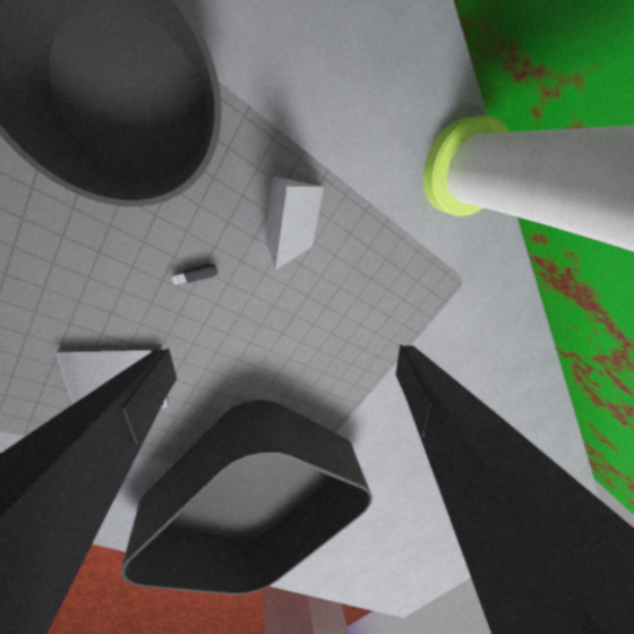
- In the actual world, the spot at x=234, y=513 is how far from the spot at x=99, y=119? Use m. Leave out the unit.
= 0.559
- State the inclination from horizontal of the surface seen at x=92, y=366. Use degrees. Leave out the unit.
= 0
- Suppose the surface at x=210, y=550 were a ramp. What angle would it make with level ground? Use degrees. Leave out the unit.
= 90
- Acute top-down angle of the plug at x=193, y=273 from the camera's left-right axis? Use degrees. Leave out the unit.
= 10
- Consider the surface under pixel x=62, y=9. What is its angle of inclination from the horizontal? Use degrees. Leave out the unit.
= 79
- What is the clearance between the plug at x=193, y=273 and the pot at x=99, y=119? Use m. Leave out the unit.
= 0.074
